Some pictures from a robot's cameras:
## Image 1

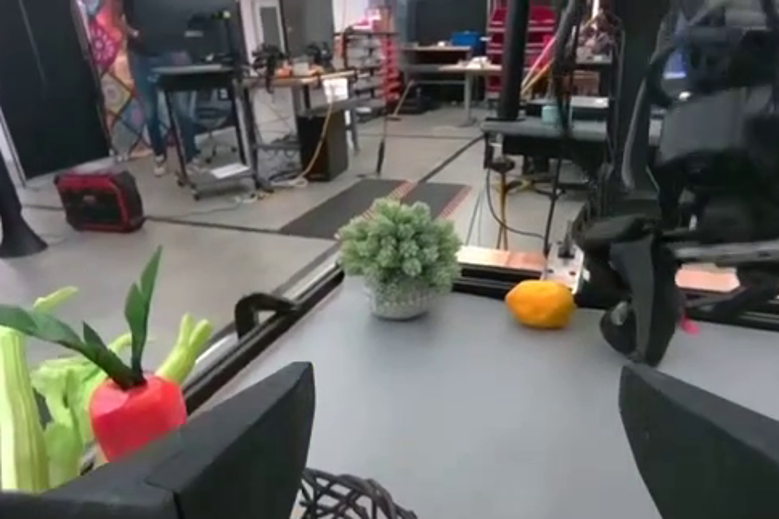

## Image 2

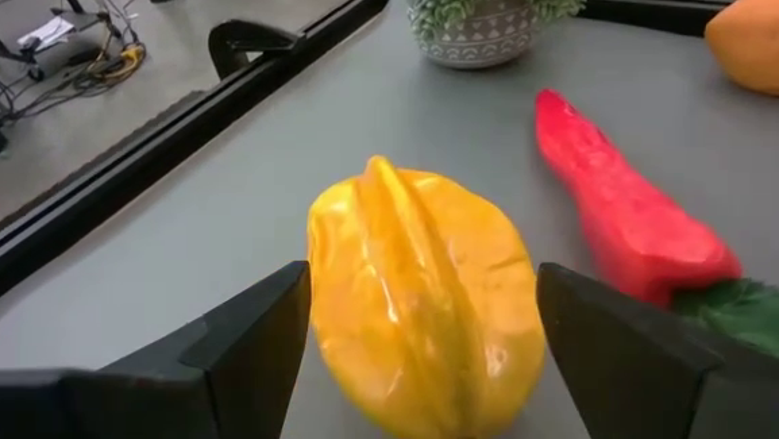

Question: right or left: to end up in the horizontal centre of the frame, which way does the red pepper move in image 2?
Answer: left

